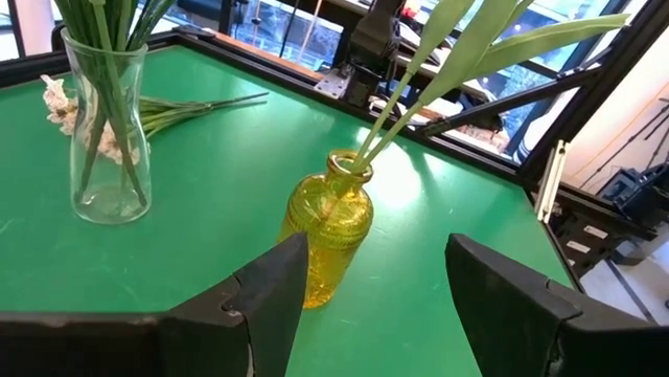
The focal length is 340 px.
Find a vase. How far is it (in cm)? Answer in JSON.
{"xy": [330, 209], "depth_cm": 23.0}
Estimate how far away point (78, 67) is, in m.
0.205
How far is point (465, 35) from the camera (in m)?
0.170
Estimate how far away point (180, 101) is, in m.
0.476
